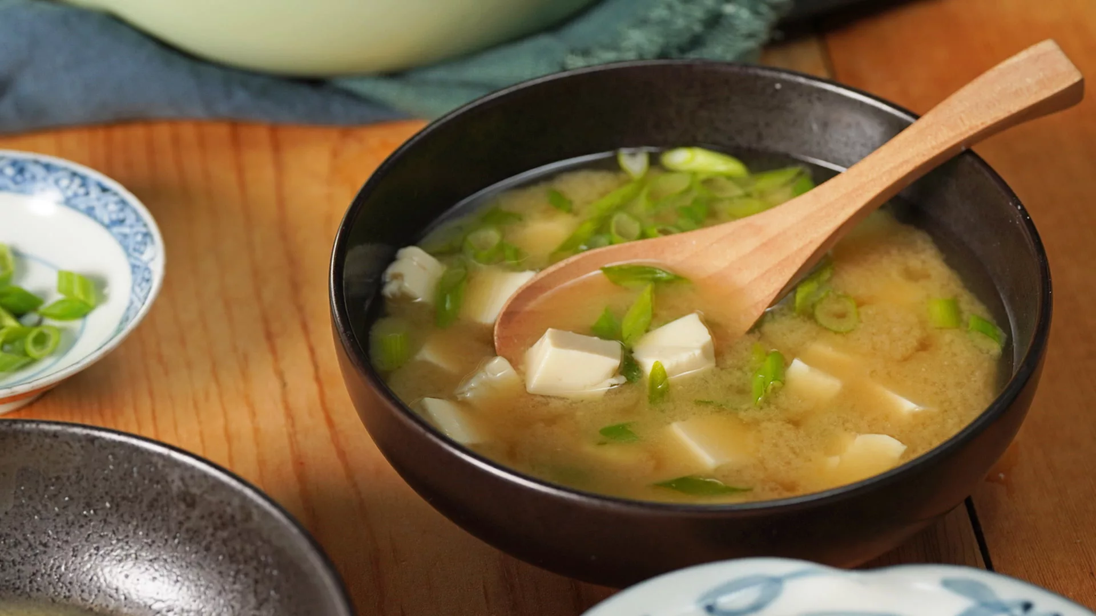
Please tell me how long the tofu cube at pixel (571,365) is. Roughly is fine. Maybe 18 mm.
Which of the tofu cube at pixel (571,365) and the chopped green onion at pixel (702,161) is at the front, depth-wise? That would be the tofu cube.
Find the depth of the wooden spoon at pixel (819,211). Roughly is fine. About 342 mm from the camera.
